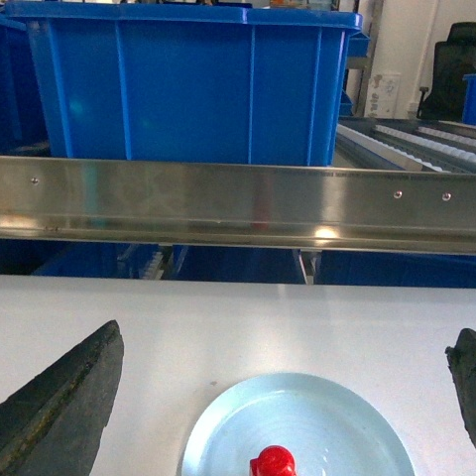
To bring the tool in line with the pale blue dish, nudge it right.
